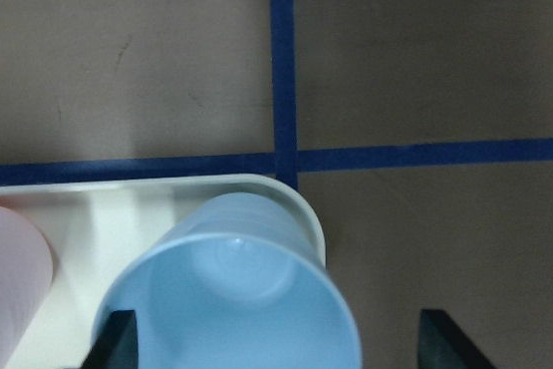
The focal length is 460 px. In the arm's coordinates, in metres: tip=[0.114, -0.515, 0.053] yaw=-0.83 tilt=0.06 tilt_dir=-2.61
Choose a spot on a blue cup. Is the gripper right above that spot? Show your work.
Blue cup: pixel (240, 308)
Going straight down, the gripper lands at: (275, 261)
Error right in the picture ≈ -0.015 m
Error up in the picture ≈ -0.020 m
Picture right, in the arm's axes = (cos(yaw), sin(yaw)) = (cos(-0.83), sin(-0.83)) = (0.675, -0.738)
Picture up, in the arm's axes = (-sin(yaw), cos(yaw)) = (0.738, 0.675)
Move = error right × picture right + error up × picture up = -0.015 × (0.675, -0.738) + (-0.020) × (0.738, 0.675) = (-0.025, -0.002) m
New position = tip + move = (0.114, -0.515) + (-0.025, -0.002) = (0.089, -0.517) m
Length of the move = √((-0.025)² + (-0.002)²) = 0.025 m
Lined up (within 0.02 m)? 0.025 ≥ 0.02, so no
